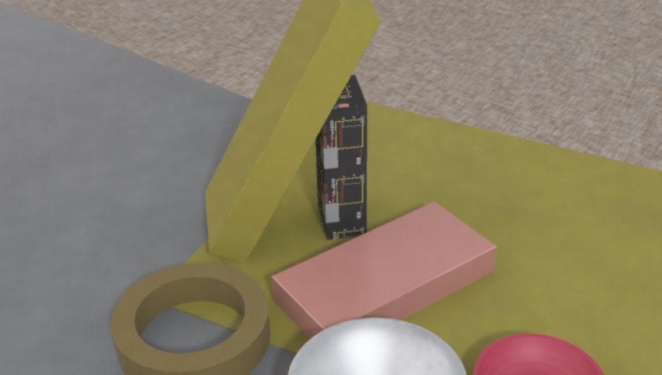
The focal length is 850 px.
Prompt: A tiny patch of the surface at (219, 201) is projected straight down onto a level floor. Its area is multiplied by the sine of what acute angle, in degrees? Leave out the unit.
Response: 29

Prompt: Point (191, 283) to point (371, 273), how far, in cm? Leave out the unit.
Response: 13

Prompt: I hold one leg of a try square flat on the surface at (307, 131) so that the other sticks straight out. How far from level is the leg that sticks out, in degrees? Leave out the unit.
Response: 0

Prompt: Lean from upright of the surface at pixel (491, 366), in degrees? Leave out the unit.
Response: 43

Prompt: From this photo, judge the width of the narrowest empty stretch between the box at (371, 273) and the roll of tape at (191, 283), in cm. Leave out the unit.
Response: 1

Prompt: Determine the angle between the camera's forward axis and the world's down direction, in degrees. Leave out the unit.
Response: 55

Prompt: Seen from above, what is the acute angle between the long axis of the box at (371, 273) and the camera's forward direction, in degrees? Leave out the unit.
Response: 56

